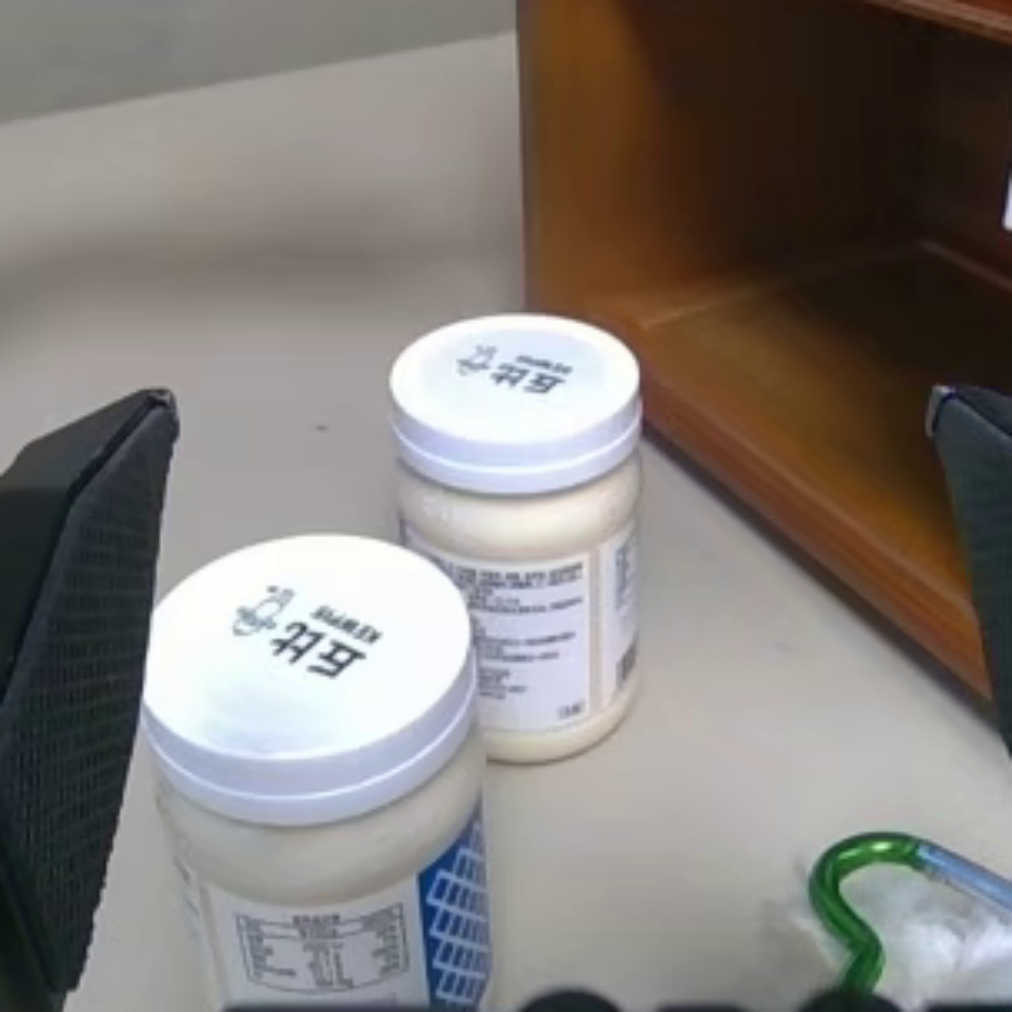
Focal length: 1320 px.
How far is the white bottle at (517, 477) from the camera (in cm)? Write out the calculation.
Physical size ≈ 9.7 cm
Opposite edges: (517, 317), (517, 760)
Size in the image = 760 − 317 = 443 px
Depth = focal length × physical size ÷ size in the image = 1320 × 9.7 ÷ 443 = 28.9 cm
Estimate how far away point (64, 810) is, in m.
0.079
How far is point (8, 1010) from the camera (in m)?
0.076
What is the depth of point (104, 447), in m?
0.095
